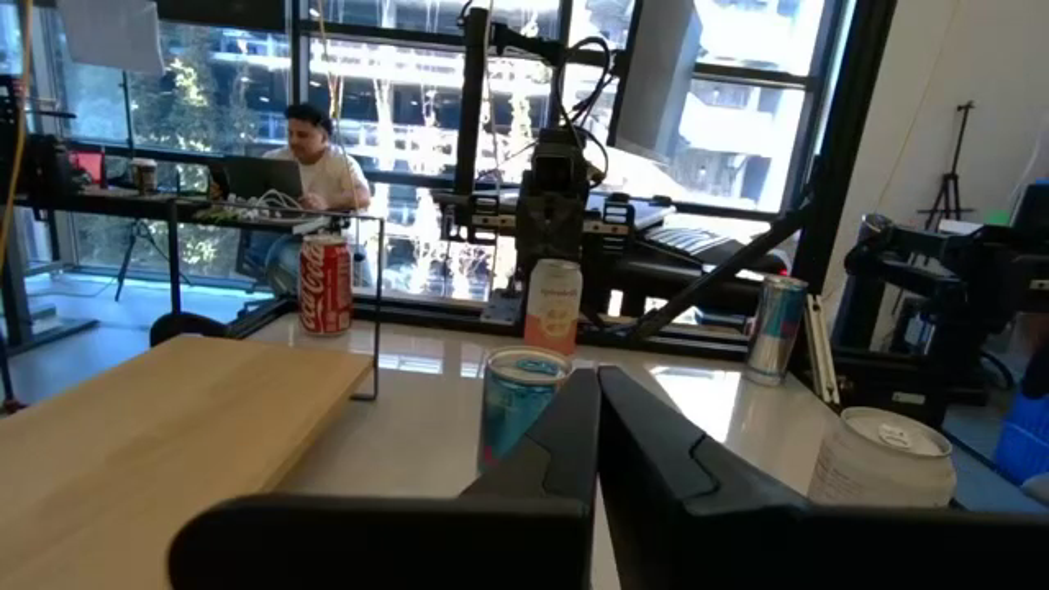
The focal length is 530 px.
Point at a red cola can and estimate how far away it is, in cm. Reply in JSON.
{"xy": [325, 285], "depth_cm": 65.2}
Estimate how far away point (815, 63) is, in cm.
298.4
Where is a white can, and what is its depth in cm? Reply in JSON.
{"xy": [554, 284], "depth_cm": 64.8}
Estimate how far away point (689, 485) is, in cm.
6.0
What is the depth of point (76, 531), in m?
0.268
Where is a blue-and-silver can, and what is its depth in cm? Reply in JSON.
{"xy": [781, 305], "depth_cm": 66.0}
